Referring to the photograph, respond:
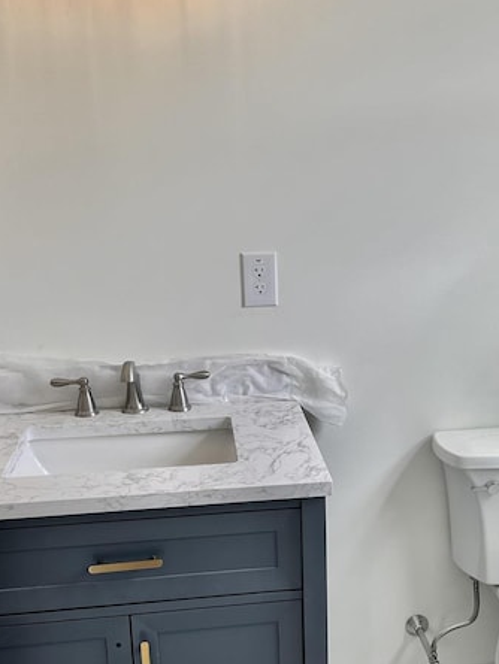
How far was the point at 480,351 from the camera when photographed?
6.72 feet

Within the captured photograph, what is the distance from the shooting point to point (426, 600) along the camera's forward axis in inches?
85.9

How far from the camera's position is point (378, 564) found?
84.7 inches

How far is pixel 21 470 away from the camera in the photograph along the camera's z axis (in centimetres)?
176

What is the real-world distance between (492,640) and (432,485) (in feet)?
1.61

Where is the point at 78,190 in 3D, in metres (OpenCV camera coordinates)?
(-0.36, -0.29, 1.90)

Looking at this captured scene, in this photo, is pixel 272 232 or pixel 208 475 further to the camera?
pixel 272 232

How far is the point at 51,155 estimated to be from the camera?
1.89 metres

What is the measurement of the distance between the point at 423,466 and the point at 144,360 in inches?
28.3

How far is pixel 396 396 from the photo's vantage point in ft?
6.75

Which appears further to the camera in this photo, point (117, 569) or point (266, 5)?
point (266, 5)

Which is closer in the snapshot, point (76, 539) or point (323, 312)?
point (76, 539)

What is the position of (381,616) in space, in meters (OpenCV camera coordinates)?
(0.34, 0.73, 2.18)

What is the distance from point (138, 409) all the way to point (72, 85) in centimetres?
68

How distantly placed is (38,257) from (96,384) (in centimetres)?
30

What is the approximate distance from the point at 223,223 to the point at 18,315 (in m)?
0.49

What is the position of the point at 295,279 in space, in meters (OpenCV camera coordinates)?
(0.10, -0.12, 1.98)

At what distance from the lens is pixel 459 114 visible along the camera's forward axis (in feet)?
6.34

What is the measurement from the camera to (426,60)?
6.25ft

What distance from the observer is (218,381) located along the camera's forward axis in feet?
6.52

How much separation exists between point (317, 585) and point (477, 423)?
2.33 feet
